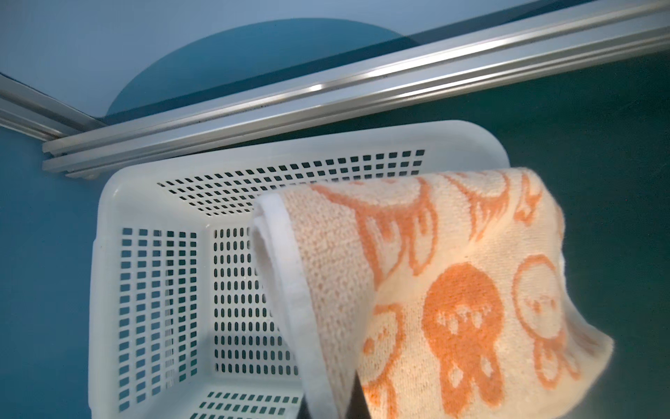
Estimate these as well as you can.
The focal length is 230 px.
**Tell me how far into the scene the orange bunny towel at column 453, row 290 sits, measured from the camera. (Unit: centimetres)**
Maybe 12.5 centimetres.

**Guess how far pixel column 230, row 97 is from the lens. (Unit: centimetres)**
That's 24.6 centimetres.

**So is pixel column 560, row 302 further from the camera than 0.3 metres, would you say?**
No.

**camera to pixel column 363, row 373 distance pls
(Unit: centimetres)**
I'd say 11.3 centimetres.

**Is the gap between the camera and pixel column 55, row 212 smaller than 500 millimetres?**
Yes.

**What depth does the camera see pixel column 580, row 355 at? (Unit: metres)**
Approximately 0.131 metres.

